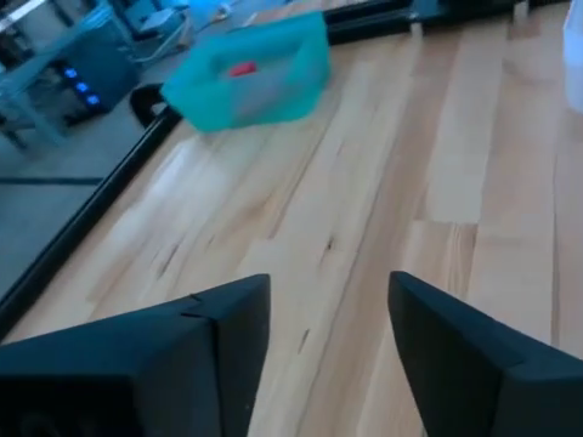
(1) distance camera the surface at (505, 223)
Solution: 10.3 inches.
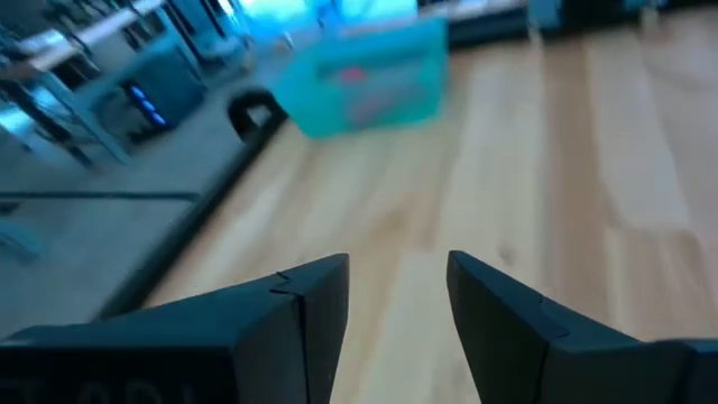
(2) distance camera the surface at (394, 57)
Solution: 18.4 inches.
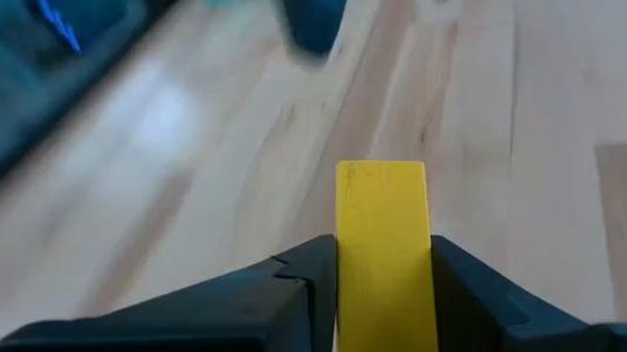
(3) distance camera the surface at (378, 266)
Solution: 3.9 inches.
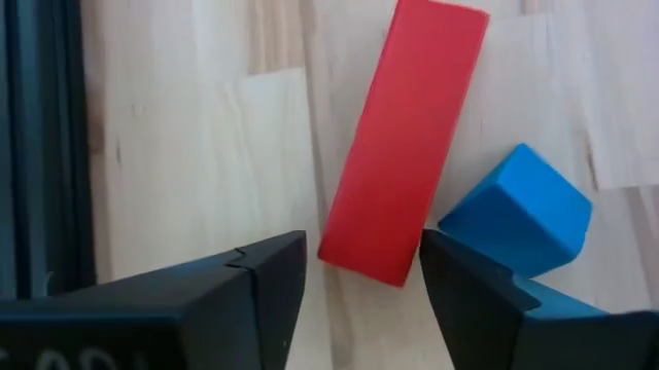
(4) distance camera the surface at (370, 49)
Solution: 4.8 inches.
